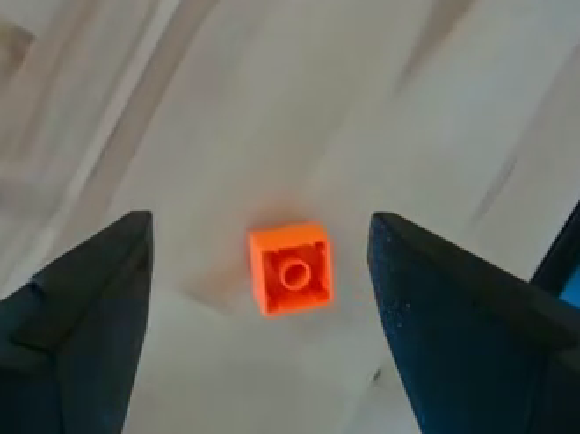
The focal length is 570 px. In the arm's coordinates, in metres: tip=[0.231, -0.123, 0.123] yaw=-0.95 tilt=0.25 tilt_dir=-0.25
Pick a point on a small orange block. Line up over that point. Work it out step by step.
Small orange block: at (289, 267)
Where the gripper would land: (179, 126)
Gap right in the picture ≈ 0.047 m
Gap up in the picture ≈ -0.065 m
Picture right, in the arm's axes = (cos(yaw), sin(yaw)) = (cos(-0.95), sin(-0.95)) = (0.582, -0.813)
Picture up, in the arm's axes = (-sin(yaw), cos(yaw)) = (0.813, 0.582)
Move = gap right × picture right + gap up × picture up = 0.047 × (0.582, -0.813) + (-0.065) × (0.813, 0.582) = (-0.025, -0.076) m
Goal = tip + move = (0.231, -0.123) + (-0.025, -0.076) = (0.206, -0.199) m
Length of the move = √((-0.025)² + (-0.076)²) = 0.080 m
Lined up to begin with (within 0.02 m)? 0.080 ≥ 0.02, so no
